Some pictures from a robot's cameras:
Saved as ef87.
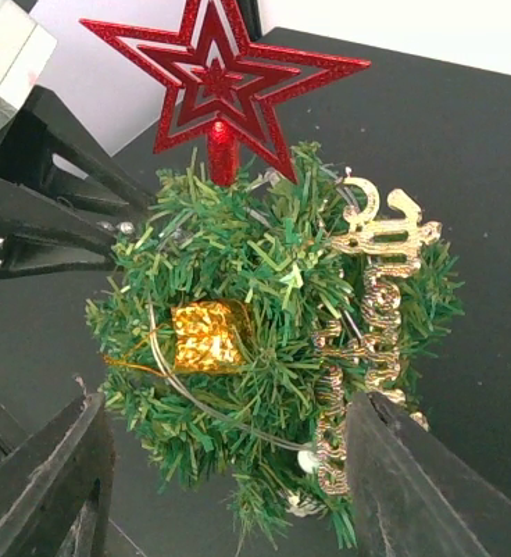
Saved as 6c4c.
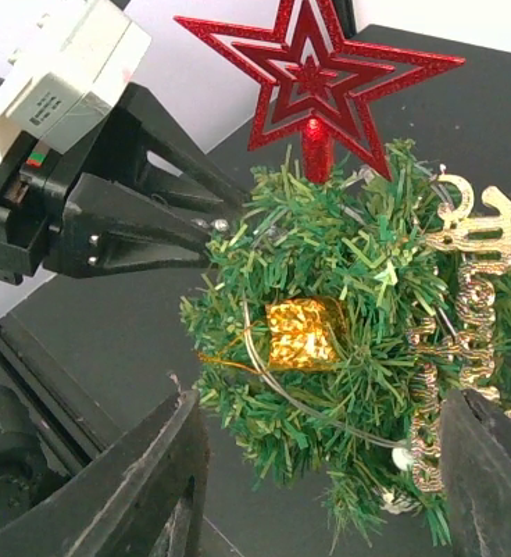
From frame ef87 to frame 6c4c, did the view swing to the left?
Yes.
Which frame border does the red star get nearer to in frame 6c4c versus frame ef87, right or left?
Right.
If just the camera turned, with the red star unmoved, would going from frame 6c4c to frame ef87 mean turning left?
No.
